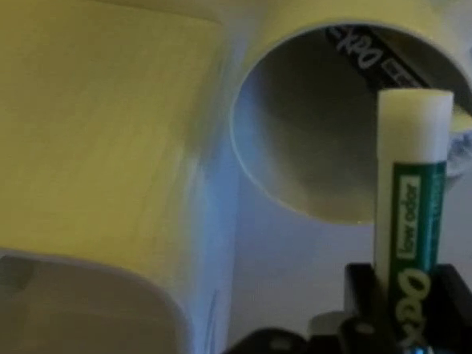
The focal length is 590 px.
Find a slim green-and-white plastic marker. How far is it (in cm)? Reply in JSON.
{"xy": [416, 110], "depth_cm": 14.4}
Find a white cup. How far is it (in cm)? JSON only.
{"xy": [302, 112], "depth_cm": 24.6}
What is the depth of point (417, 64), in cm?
19.7
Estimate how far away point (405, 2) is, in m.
0.177
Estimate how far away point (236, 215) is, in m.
0.369
